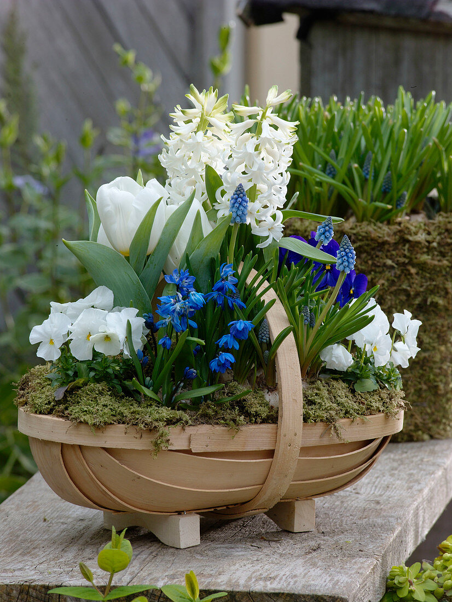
What is the true 3D distance from the wooden trug basket at [210, 462] to the basket wooden rim at [204, 434] in mm?
=> 27 mm.
distance camera the basket wooden rim
Give it in mm.
=> 850 mm.
i need the depth for the basket foot at [160, 526]
Give it in mm.
=> 908 mm.
Please tell me the depth of the curved wooden slat at [156, 488] as seen from the camera. Give it in mm.
=> 857 mm.
